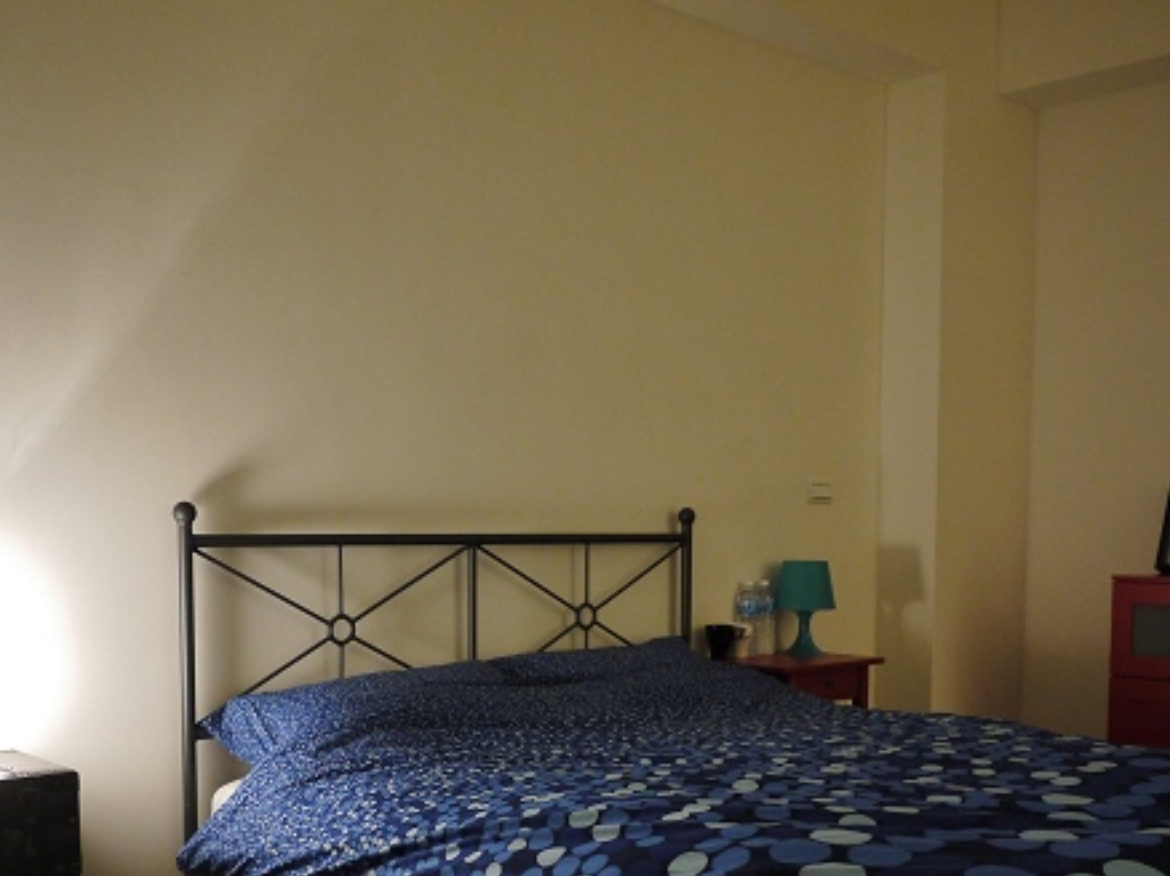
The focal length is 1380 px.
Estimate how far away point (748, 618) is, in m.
4.192
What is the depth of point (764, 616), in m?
4.253
